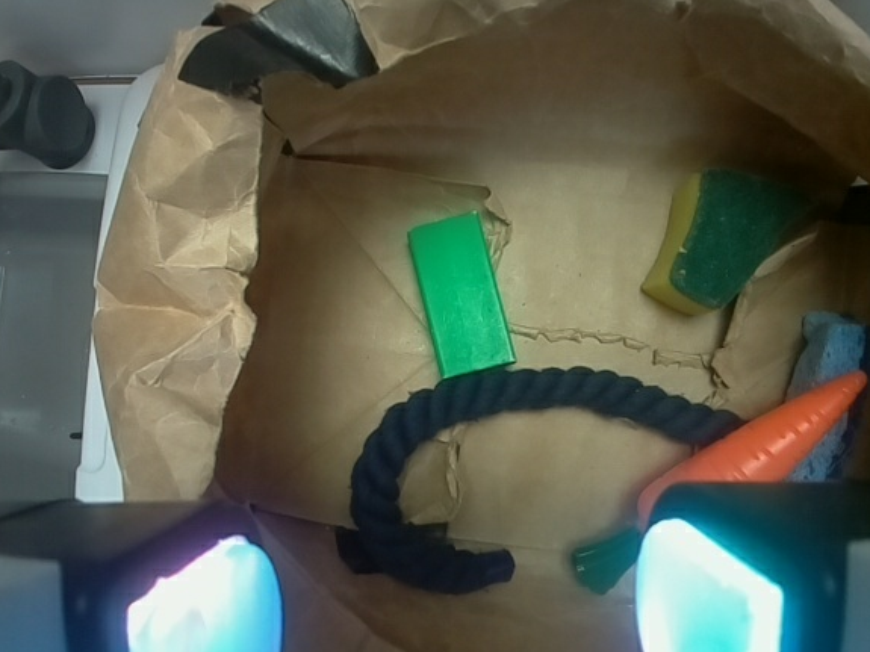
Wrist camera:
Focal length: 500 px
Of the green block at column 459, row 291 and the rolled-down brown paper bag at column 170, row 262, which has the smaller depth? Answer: The rolled-down brown paper bag.
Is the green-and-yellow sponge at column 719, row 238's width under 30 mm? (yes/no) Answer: No.
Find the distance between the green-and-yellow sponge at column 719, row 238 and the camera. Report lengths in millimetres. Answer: 179 mm.
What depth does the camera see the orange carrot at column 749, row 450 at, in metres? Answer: 0.174 m.
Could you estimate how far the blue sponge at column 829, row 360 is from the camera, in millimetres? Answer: 176 mm.
